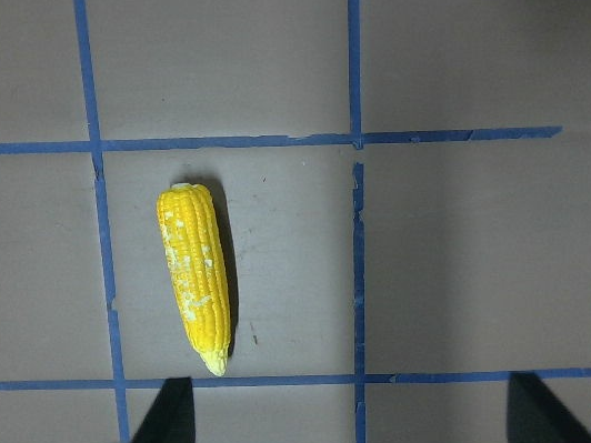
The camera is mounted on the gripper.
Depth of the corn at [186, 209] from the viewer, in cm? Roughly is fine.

about 43 cm

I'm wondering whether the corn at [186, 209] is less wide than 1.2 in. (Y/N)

N

